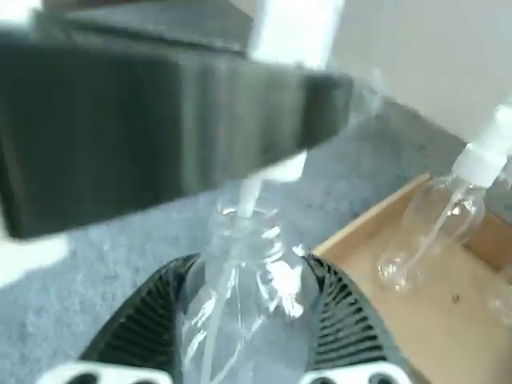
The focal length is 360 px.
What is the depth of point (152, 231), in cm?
28.9
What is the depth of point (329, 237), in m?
0.31
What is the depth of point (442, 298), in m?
0.28
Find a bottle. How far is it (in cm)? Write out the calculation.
Location: (445, 212)
Edge pixels: (434, 179), (479, 222)
Apparent size = sqrt((479 - 434)^2 + (222 - 179)^2) = 62 px
Actual size ≈ 3.7 cm
Depth = focal length * actual size / apparent size = 360 * 3.7 / 62 = 21.5 cm
